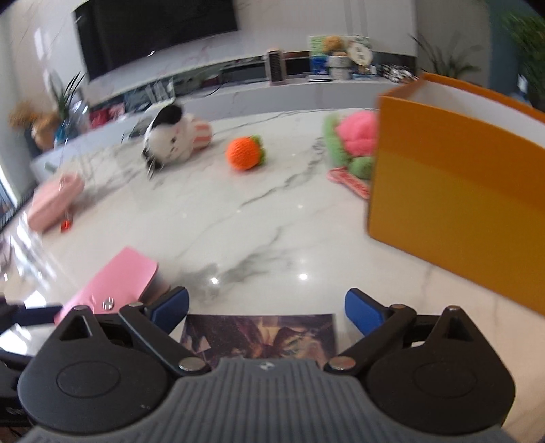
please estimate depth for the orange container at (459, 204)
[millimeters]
~127 millimeters
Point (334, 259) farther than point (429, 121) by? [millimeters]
~76 millimeters
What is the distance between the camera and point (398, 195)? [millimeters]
~159 millimeters
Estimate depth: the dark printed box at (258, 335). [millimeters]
~145 millimeters
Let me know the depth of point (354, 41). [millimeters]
~1214 millimeters
